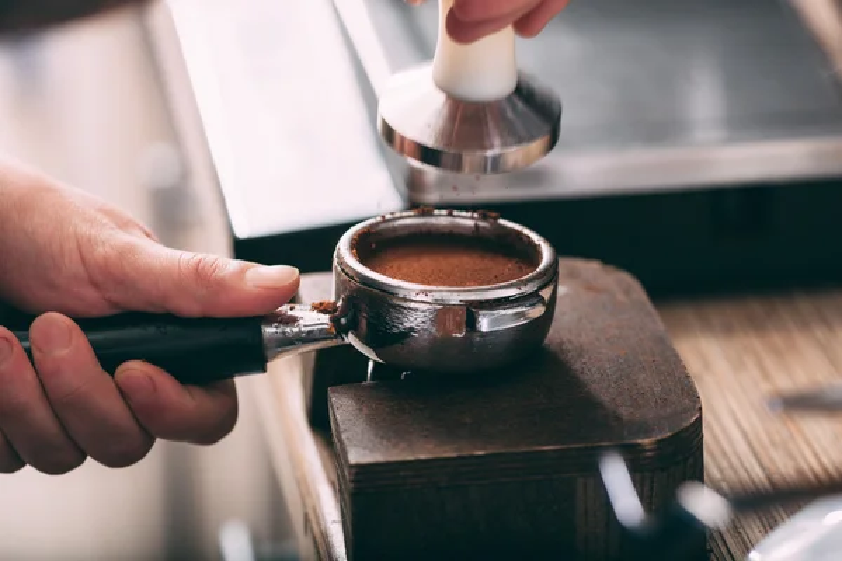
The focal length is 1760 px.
1. is the point at (574, 466) further away than 400 mm from cam
Options: Yes | No
Yes
2. How far is the ground coffee located at (446, 261) away from the black portafilter handle located at (202, 342)?
Options: 84 mm | 56 mm
84 mm
3. I want to know how far the ground coffee is from the camera.
Options: 575 mm | 292 mm
575 mm
4. What's the z-distance of the black portafilter handle located at (202, 342) from the camera?
Options: 318 mm | 179 mm | 566 mm | 100 mm
566 mm
